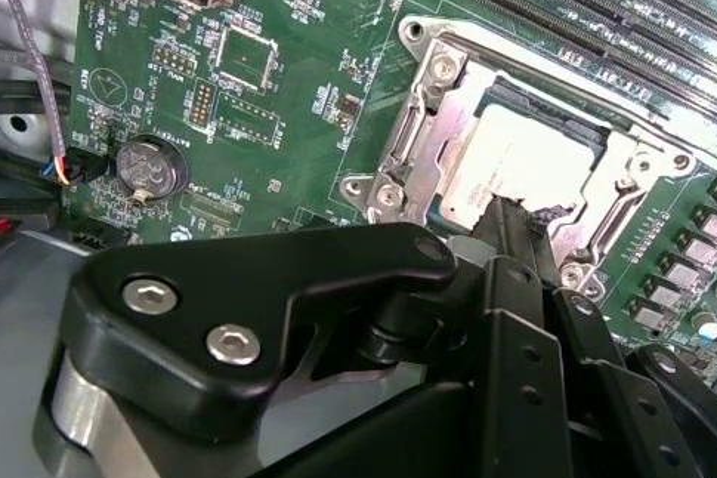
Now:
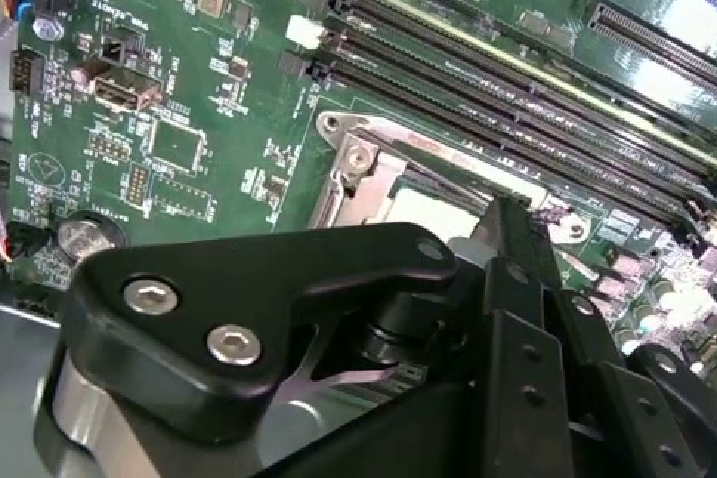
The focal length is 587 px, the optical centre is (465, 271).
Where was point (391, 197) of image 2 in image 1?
[477, 115]
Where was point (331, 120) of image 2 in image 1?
[415, 27]
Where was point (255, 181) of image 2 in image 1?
[327, 100]
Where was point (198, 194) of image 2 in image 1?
[266, 115]
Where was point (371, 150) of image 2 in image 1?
[459, 58]
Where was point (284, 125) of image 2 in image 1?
[363, 32]
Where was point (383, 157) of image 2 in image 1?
[472, 67]
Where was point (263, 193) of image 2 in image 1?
[336, 114]
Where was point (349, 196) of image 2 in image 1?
[431, 114]
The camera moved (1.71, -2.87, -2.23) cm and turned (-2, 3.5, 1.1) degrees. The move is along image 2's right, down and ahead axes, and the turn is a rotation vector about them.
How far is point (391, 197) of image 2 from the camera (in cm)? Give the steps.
Match in image 1: (477, 115)
Lens distortion: small
Corrected for the turn = (477, 115) rotated by (2, -3.5, -1.1) degrees = (438, 93)
Disparity in y = 93 - 197 = -104 px
Pixels from centre = 93 - 271 = -178 px
Depth = (focal length × move down - pixels from centre × move ahead) / disparity = (587 × (-2.87) - (-178) × (-2.23)) / (-104) = (-1684.69 - 396.94) / (-104) = -2081.63 / (-104) = 20.0 cm
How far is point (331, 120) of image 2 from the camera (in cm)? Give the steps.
Match in image 1: (415, 27)
Lens distortion: small
Corrected for the turn = (415, 27) rotated by (2, -3.5, -1.1) degrees = (373, 2)
Disparity in y = 2 - 120 = -118 px
Pixels from centre = 2 - 271 = -269 px
Depth = (focal length × move down - pixels from centre × move ahead) / disparity = (587 × (-2.87) - (-269) × (-2.23)) / (-118) = (-1684.69 - 599.87) / (-118) = -2284.56 / (-118) = 19.4 cm
